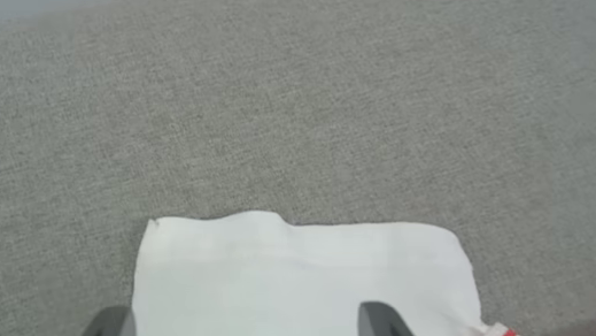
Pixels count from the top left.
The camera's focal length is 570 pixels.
Of the point at (569, 106) and the point at (372, 285), the one in front from the camera's view is the point at (372, 285).
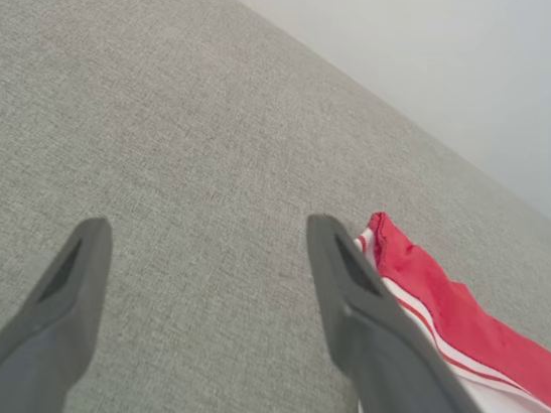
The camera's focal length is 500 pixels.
Of the point at (230, 260) and the point at (363, 133), the one in front from the camera's view is the point at (230, 260).
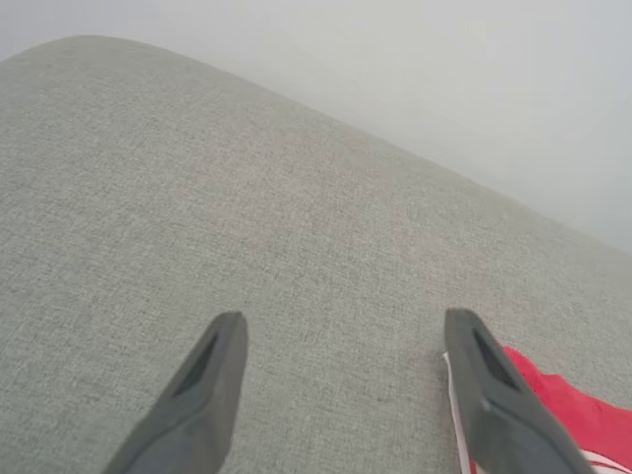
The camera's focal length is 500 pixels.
Of the point at (441, 299) and the point at (487, 201), the one in front from the camera's view is the point at (441, 299).
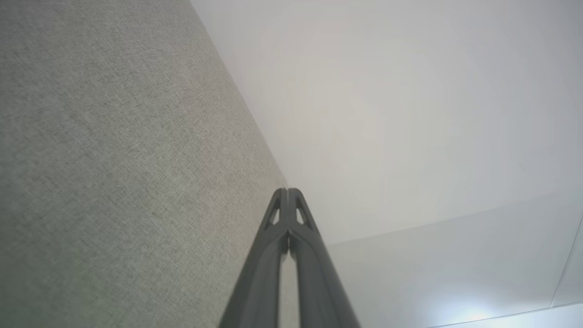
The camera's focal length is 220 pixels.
Of the point at (446, 202) and the point at (110, 252), the one in front from the camera's view is the point at (110, 252).
